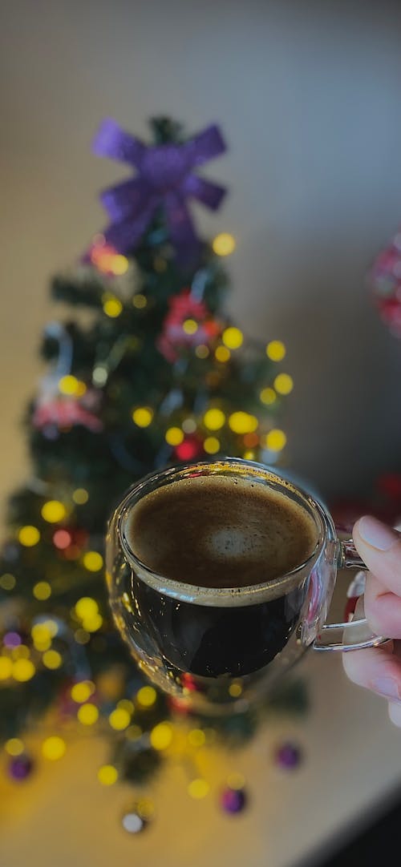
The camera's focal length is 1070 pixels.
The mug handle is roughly 3.1cm across.
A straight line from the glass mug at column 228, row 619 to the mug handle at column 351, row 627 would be 7.2cm long.
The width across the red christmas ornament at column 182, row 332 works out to 4.7cm.
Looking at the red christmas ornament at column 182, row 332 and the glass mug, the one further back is the red christmas ornament.
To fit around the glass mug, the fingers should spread 11.5cm.
